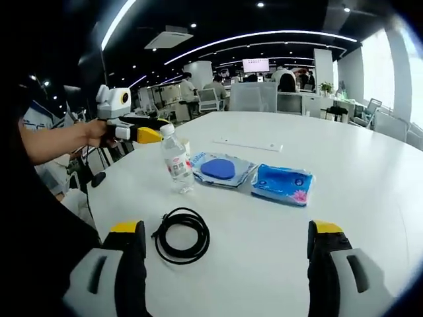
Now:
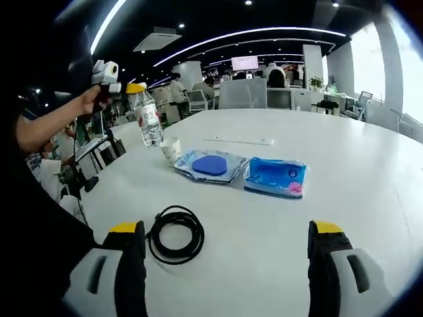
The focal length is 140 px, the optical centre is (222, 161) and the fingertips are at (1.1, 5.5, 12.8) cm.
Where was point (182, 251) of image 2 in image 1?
[188, 251]
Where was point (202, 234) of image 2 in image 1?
[208, 235]
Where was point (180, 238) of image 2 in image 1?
[186, 239]
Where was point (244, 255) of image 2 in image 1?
[247, 258]
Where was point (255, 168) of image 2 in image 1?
[263, 175]
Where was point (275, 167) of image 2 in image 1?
[283, 175]
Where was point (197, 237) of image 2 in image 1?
[202, 238]
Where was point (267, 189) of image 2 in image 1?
[273, 196]
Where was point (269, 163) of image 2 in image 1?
[276, 171]
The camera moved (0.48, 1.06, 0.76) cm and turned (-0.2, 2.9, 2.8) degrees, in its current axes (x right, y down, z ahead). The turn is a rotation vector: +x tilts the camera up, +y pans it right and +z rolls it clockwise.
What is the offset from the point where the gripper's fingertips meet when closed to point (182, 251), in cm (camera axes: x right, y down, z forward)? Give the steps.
Same point in image 1: (188, 251)
Lens distortion: too large to triangulate
Depth ≈ 20.0 cm
Right of the camera ≈ -6.9 cm
Down from the camera ≈ 15.7 cm
From the fingertips = (right, down, depth) − fingertips = (-6.9, 15.7, 20.0) − (1.1, 5.5, 12.8) = (-8.0, 10.2, 7.2) cm
Would the fingertips close on that exact spot? no
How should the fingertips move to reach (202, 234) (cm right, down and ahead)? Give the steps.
Same point in image 1: (208, 235)
Lens distortion: small
Without the rotation = (208, 235) rotated by (0.2, -2.9, -2.8) degrees = (204, 236)
Disparity in x = 204 − 202 = 2 px, too small to triangulate
Depth ≈ 23.0 cm
Right of the camera ≈ -3.7 cm
Down from the camera ≈ 13.3 cm
From the fingertips = (right, down, depth) − fingertips = (-3.7, 13.3, 23.0) − (1.1, 5.5, 12.8) = (-4.8, 7.8, 10.2) cm
Would the fingertips close on that exact spot? no
